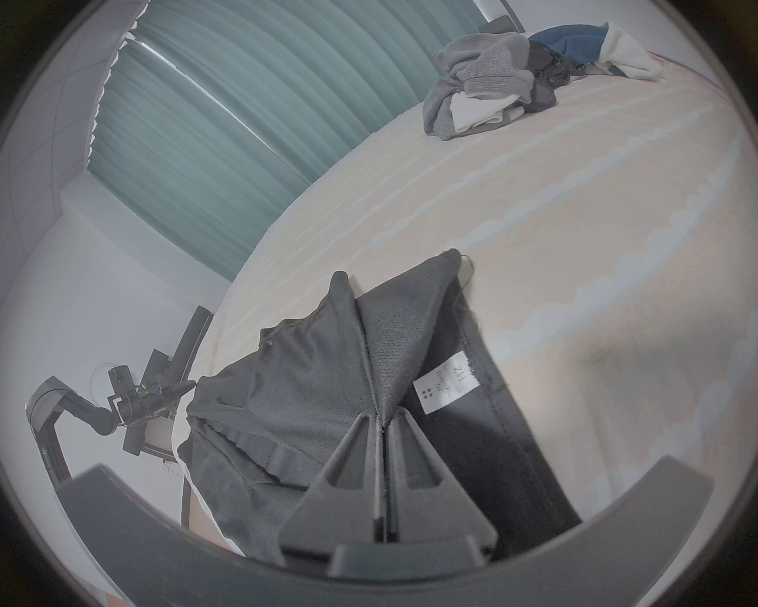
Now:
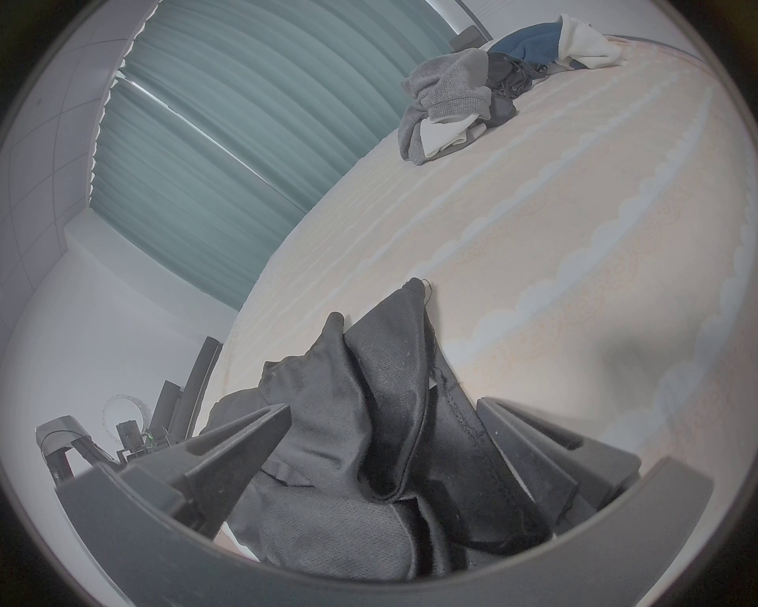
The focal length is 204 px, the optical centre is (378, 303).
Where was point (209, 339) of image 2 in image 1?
[200, 309]
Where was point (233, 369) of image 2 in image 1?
[222, 342]
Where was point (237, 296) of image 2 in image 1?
[232, 268]
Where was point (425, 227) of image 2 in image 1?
[458, 202]
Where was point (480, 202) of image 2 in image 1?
[523, 183]
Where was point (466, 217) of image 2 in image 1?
[508, 197]
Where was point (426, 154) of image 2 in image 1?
[457, 129]
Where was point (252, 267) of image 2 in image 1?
[250, 237]
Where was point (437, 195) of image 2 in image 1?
[471, 170]
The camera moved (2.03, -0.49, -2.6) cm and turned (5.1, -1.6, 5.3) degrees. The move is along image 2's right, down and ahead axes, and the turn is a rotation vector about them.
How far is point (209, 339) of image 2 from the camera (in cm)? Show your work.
Same point in image 1: (200, 309)
Lens distortion: too large to triangulate
Depth ≈ 185.0 cm
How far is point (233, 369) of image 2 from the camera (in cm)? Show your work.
Same point in image 1: (222, 342)
Lens distortion: too large to triangulate
Depth ≈ 50.1 cm
